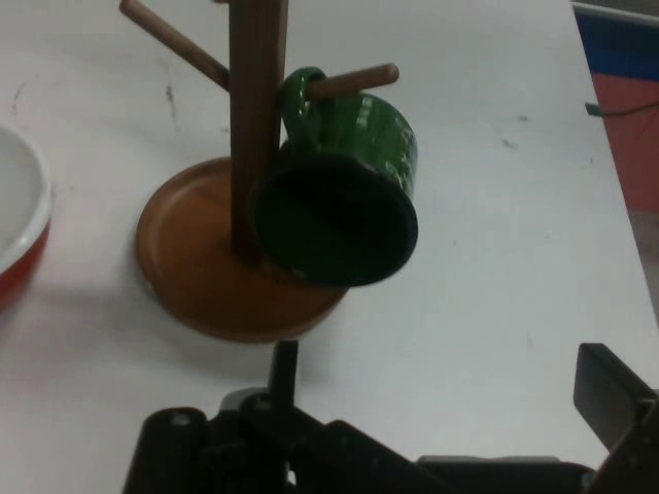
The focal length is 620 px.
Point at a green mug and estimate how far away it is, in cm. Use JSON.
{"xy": [335, 216], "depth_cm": 36.7}
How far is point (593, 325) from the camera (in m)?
0.43
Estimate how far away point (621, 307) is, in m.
0.45
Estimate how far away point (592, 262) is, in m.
0.47
